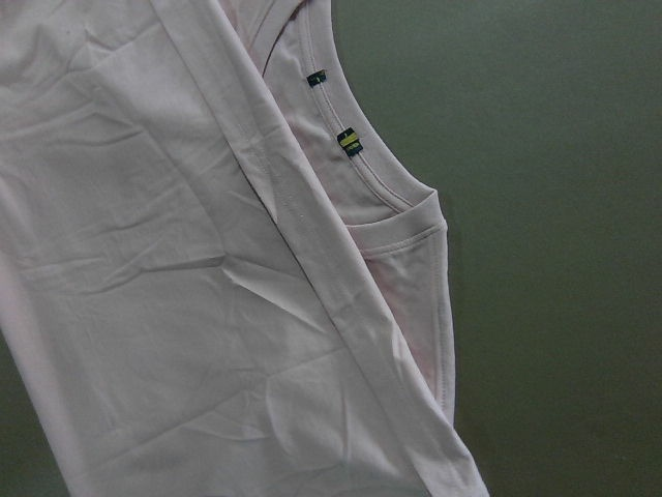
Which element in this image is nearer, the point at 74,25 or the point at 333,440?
the point at 333,440

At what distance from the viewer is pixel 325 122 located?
317 millimetres

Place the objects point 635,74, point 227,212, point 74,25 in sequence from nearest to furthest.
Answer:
point 635,74
point 227,212
point 74,25

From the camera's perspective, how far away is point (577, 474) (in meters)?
0.268

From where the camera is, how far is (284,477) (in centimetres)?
31.7

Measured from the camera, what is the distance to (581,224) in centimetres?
26.9

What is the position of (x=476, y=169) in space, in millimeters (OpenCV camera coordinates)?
(87, -47, 288)

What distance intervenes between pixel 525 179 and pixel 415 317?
0.343 feet

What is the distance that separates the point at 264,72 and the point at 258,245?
0.119 meters

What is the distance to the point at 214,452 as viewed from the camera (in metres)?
0.332

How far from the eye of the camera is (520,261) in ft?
0.913

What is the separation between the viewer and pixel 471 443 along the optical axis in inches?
11.25

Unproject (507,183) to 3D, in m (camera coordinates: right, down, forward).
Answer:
(0.103, -0.037, 0.282)

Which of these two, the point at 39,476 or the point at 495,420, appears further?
the point at 39,476

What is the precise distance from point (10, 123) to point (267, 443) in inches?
13.09

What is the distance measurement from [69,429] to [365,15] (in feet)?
1.220

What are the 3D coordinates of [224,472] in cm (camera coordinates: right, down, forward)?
(-7.4, 15.6, 33.1)

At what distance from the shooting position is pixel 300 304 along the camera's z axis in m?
0.313

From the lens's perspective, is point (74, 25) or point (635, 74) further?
point (74, 25)

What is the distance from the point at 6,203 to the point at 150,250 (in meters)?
0.148

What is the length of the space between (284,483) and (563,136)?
0.277 m

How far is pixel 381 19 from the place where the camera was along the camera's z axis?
12.05 inches

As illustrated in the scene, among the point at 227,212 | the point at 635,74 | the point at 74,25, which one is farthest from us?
the point at 74,25
